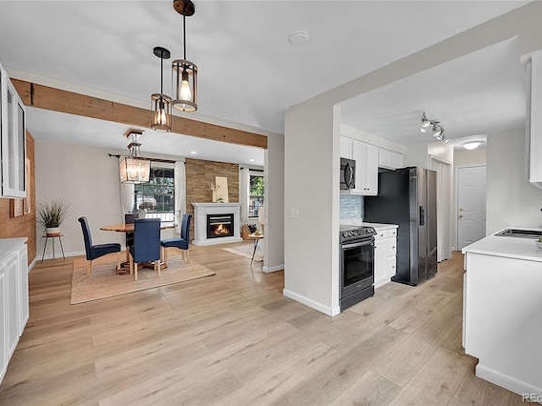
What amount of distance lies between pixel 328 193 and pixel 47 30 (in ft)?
8.82

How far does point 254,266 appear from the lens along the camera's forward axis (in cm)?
481

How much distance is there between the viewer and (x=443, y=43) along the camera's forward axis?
1.87 m

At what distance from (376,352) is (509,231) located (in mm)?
2285

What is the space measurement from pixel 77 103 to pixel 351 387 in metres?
3.63

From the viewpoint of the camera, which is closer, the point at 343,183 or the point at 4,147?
the point at 4,147

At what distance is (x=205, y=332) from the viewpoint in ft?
8.08

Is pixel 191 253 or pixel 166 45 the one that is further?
pixel 191 253

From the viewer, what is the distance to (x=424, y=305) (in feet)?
9.76

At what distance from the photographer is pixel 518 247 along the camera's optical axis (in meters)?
1.86

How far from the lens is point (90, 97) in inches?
113

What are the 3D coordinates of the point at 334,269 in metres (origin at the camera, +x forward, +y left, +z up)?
(2.78, -0.70, -0.72)

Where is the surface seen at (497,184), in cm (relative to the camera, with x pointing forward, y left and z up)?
(356, -324, 27)

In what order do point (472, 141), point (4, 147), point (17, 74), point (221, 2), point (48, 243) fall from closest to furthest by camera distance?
point (221, 2)
point (4, 147)
point (17, 74)
point (472, 141)
point (48, 243)

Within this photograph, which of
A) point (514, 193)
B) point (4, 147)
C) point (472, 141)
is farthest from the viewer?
point (472, 141)

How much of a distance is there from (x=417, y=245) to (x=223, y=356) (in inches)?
120

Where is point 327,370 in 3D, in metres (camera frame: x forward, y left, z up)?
(1.87, -0.42, -1.23)

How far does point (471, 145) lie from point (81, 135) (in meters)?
7.28

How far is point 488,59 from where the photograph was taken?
182 centimetres

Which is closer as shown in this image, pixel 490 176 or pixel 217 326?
pixel 217 326

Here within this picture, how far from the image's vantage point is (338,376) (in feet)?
5.91

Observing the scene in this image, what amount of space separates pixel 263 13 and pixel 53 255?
248 inches

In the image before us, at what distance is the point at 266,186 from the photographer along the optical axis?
14.7 feet
